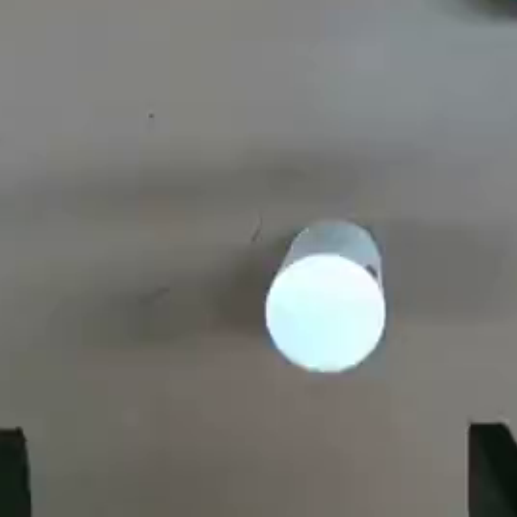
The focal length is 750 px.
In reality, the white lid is 0.055 metres wide.
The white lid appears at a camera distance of 0.351 metres.
